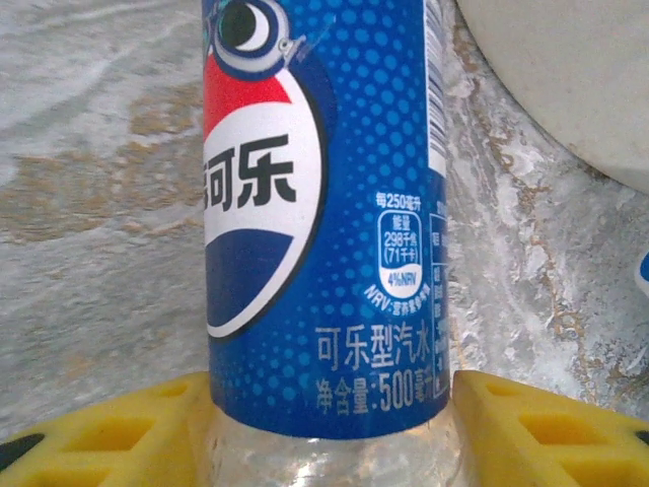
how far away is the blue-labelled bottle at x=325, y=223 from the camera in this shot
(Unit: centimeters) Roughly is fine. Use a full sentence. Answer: The blue-labelled bottle at x=325, y=223 appears at a camera distance of 6 centimeters.
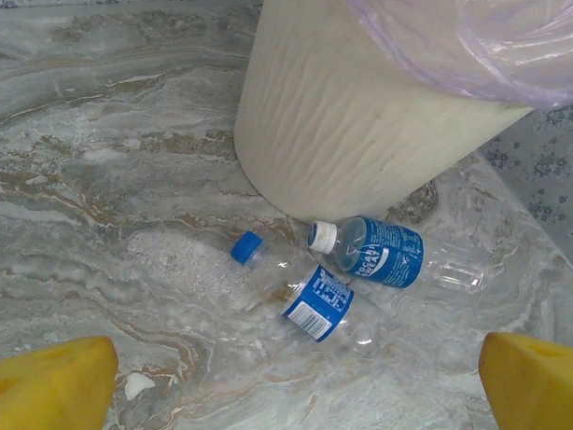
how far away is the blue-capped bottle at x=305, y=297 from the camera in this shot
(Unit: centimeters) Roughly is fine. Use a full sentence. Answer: The blue-capped bottle at x=305, y=297 appears at a camera distance of 31 centimeters.
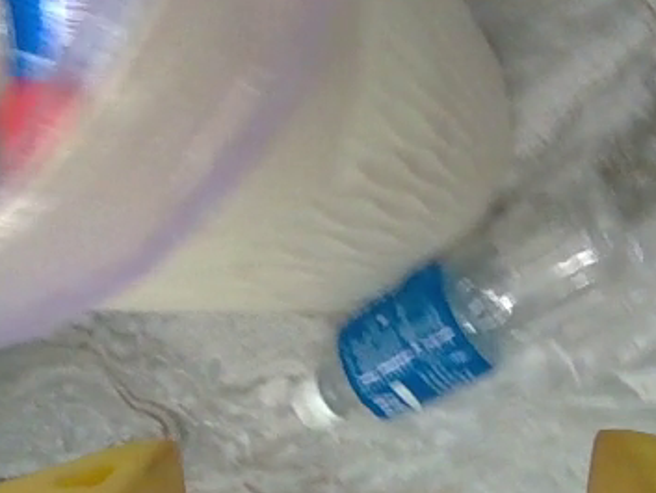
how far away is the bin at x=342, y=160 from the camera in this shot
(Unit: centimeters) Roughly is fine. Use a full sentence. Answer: The bin at x=342, y=160 appears at a camera distance of 26 centimeters.
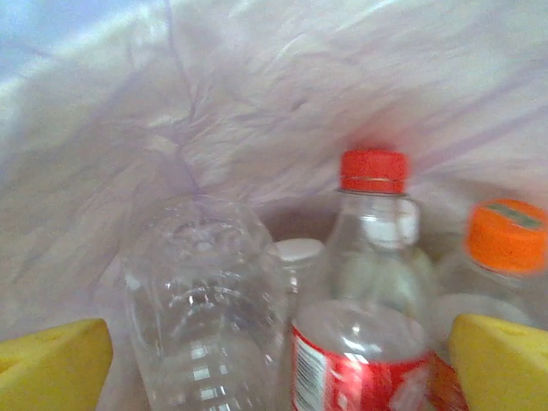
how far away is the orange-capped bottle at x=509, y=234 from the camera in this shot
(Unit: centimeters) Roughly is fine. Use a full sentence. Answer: The orange-capped bottle at x=509, y=234 appears at a camera distance of 14 centimeters.
